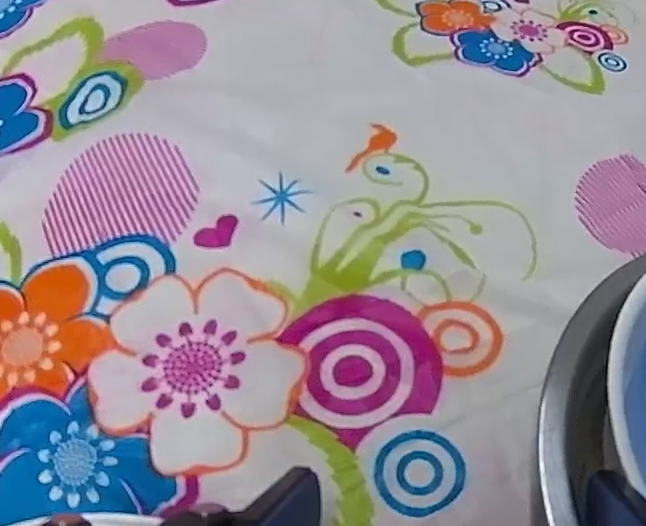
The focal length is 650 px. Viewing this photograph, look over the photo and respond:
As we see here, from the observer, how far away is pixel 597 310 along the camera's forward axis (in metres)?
0.16

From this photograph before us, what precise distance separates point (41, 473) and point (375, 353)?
0.12m

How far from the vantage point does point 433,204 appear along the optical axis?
246 mm

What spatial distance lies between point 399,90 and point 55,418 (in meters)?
0.20

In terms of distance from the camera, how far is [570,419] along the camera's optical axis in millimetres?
146

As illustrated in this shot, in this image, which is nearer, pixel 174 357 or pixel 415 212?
pixel 174 357

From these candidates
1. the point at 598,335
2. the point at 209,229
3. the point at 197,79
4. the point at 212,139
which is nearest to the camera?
the point at 598,335

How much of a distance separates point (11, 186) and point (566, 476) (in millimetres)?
239

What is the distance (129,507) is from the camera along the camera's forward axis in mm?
182

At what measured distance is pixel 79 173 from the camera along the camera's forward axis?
257mm

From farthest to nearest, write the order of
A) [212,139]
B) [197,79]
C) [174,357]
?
[197,79] → [212,139] → [174,357]

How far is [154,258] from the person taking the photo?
233mm

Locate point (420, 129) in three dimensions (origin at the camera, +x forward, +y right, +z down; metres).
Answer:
(0.270, 0.040, -0.057)

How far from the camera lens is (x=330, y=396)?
202 mm

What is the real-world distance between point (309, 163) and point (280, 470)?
0.402 ft

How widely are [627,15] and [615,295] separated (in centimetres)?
24.8

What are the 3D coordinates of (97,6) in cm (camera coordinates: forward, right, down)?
(32.9, -13.1, -14.2)

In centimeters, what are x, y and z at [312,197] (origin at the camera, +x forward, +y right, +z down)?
(24.8, -0.4, -2.5)

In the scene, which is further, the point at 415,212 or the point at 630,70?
the point at 630,70

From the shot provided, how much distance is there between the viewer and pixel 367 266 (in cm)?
23.0

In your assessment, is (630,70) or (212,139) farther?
(630,70)

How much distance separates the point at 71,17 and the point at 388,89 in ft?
0.61

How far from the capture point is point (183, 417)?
19.9 centimetres
